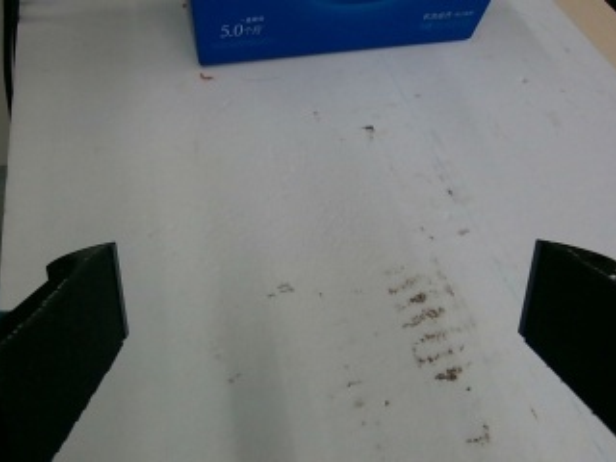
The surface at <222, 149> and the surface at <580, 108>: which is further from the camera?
The surface at <580, 108>
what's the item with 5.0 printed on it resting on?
the white tabletop
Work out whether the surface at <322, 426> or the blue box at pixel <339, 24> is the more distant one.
The blue box at pixel <339, 24>
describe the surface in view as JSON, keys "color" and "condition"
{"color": "white", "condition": "scuffed, with dark brown marks"}
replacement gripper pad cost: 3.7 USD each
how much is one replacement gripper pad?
3.7 USD
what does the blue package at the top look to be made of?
It looks like printed cardboard or thin paperboard.
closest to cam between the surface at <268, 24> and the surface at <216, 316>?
The surface at <216, 316>
